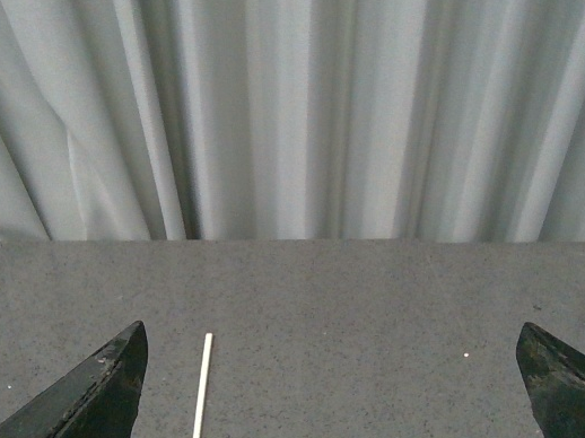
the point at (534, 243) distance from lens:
0.682 metres
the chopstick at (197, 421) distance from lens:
0.401 metres
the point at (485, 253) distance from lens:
0.656 metres
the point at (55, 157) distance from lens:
0.638 metres
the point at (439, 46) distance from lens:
0.584 metres
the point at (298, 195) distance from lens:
0.663 metres
